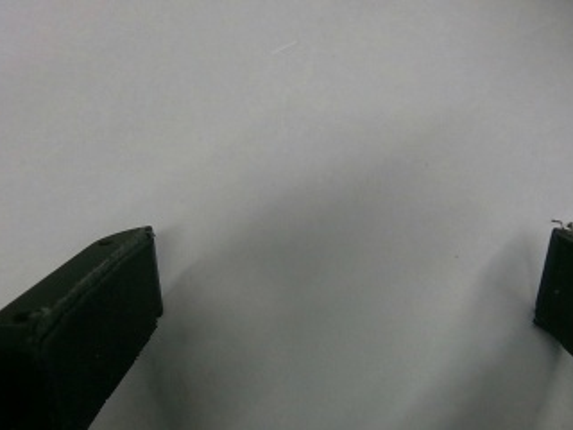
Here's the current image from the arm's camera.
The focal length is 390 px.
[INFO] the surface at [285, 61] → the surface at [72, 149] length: 8.3 cm
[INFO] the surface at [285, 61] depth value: 15.0 cm
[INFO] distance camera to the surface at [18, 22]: 16.8 cm
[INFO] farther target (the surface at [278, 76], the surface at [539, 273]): the surface at [278, 76]
